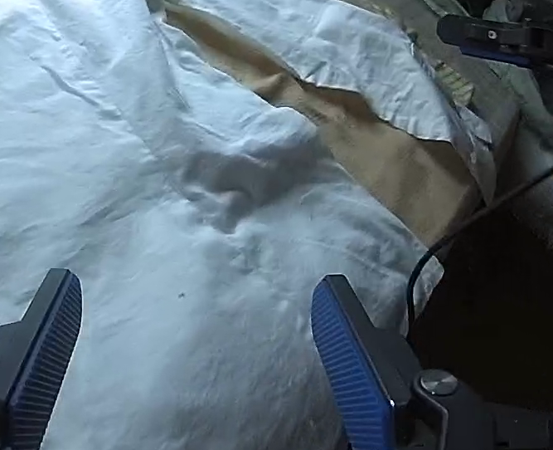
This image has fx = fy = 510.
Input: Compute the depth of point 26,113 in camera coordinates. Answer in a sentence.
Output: The distance from the camera to point 26,113 is 226 mm.
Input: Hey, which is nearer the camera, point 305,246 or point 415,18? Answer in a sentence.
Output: Of point 415,18 and point 305,246, the one nearer the lens is point 305,246.
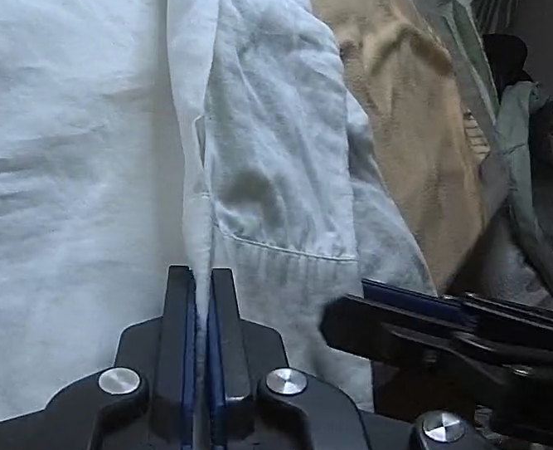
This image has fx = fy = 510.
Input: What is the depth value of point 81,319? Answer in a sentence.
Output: Point 81,319 sits 107 mm from the camera.
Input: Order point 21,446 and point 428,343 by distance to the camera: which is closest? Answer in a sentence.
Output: Out of point 21,446 and point 428,343, closest to the camera is point 21,446.
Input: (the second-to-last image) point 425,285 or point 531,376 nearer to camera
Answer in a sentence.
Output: Of point 425,285 and point 531,376, nearest the camera position is point 425,285.
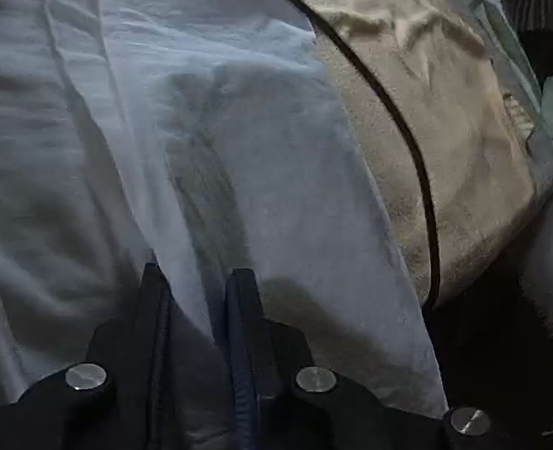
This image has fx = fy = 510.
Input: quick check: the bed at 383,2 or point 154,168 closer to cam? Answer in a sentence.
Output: In the comparison between the bed at 383,2 and point 154,168, the closer to the camera is point 154,168.
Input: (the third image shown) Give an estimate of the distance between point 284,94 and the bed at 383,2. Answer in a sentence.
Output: Measured point to point, point 284,94 and the bed at 383,2 are 240 mm apart.
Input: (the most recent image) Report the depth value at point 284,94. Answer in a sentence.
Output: The camera is separated from point 284,94 by 166 mm.
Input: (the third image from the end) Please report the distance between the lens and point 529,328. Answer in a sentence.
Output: Measured from the camera, point 529,328 is 778 mm away.
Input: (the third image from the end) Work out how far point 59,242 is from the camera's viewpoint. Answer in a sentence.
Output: The camera is separated from point 59,242 by 200 mm.
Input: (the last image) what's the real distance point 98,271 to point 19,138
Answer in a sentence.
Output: From point 98,271 to point 19,138 it is 38 mm.
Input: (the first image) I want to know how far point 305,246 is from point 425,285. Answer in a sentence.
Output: Point 425,285 lies at a distance from point 305,246 of about 91 mm.
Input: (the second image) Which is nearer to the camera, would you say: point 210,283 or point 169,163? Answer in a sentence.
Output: Between point 210,283 and point 169,163, the lens is nearest to point 210,283.
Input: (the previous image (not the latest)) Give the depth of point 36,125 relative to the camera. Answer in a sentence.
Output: The distance between the lens and point 36,125 is 115 mm.
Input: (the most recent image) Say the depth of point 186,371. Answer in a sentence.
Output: Point 186,371 is at a depth of 109 mm.
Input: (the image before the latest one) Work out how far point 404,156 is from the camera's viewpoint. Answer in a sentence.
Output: From where the picture was taken, point 404,156 is about 315 mm away.
